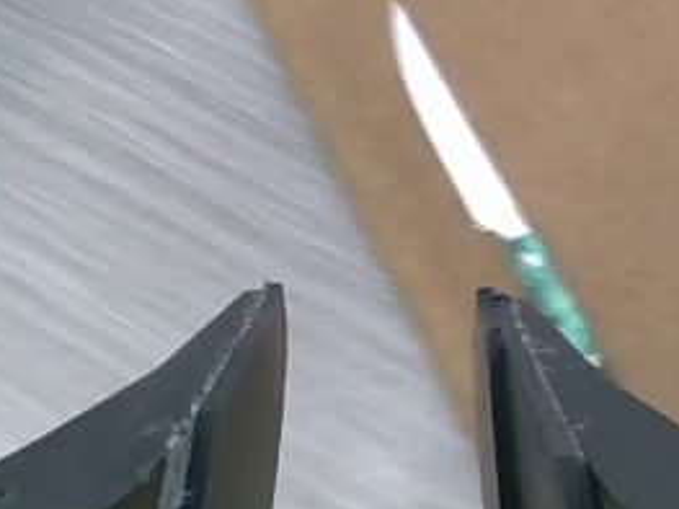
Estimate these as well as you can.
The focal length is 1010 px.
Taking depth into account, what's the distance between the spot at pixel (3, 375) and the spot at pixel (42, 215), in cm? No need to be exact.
~7cm
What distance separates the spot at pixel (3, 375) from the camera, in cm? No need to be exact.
~41cm
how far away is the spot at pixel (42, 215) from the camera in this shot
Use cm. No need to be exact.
~43cm
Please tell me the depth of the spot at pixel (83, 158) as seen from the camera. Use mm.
~436mm
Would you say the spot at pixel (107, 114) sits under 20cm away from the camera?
no
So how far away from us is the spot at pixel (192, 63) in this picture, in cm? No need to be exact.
~45cm
